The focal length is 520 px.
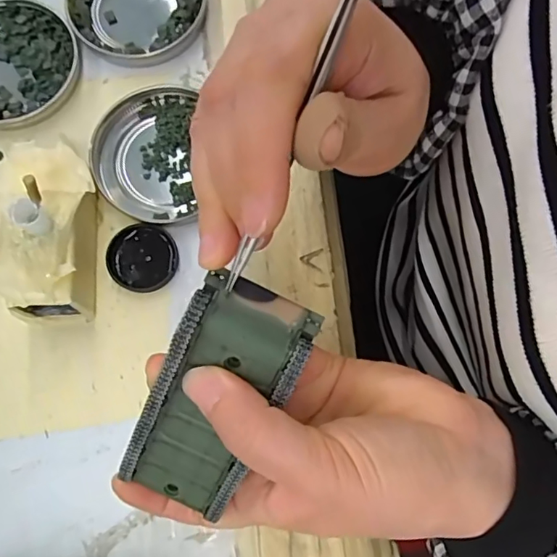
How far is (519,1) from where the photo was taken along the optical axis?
211mm

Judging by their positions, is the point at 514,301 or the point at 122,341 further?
the point at 122,341

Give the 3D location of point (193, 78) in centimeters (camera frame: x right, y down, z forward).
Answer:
(-4.9, -11.3, 30.8)

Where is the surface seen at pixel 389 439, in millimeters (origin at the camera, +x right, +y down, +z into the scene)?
(37, 55, 170)

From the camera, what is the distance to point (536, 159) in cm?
19.5

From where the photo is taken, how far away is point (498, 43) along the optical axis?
21.4 centimetres

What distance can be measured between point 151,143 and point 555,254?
8.37 inches

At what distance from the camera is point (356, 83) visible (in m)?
0.175

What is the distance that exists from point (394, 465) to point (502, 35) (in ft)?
0.564

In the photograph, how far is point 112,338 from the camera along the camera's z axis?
0.265 meters

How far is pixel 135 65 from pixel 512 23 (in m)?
0.200

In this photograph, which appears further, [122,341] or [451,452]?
[122,341]

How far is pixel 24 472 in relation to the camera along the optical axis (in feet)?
0.810

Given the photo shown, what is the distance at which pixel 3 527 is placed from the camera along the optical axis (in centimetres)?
24.0

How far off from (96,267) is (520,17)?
0.219 metres

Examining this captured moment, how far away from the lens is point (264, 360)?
17.4 centimetres

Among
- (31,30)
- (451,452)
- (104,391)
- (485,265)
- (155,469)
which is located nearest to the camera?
(451,452)

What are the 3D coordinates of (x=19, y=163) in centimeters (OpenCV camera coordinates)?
(-12.5, -5.4, 25.9)

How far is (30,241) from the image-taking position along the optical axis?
0.243m

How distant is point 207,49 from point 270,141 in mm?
195

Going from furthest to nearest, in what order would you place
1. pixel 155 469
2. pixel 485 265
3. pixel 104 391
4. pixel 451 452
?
pixel 104 391, pixel 485 265, pixel 155 469, pixel 451 452

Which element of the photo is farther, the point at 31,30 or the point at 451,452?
the point at 31,30

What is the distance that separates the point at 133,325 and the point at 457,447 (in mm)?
167
